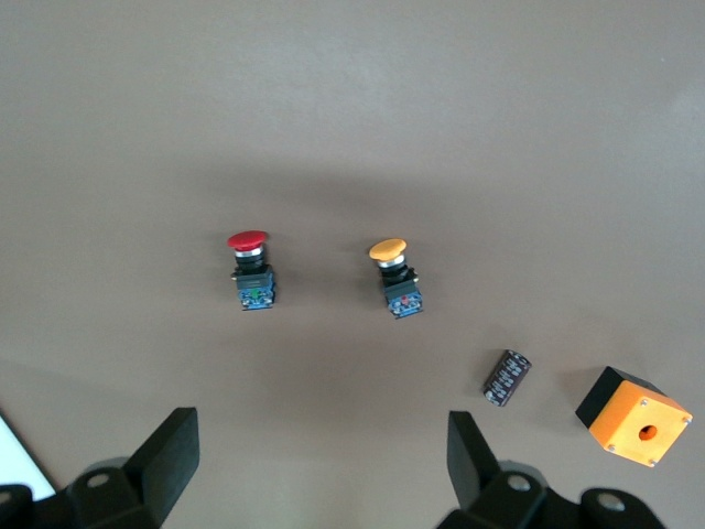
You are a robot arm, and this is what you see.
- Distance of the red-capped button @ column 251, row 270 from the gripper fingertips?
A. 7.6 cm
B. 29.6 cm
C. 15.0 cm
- B
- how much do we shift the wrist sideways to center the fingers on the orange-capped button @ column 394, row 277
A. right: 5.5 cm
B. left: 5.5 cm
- A
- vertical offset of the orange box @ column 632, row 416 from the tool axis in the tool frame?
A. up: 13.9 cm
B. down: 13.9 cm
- B
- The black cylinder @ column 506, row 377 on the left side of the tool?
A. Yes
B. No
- B
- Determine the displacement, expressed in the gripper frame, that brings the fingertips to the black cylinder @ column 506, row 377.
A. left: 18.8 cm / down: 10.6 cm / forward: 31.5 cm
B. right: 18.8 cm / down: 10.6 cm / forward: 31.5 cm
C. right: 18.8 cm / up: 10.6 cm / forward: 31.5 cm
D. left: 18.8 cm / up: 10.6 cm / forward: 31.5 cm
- B
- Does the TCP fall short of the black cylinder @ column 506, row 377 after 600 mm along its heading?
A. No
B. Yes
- A
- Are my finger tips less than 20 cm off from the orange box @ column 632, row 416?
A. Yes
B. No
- B
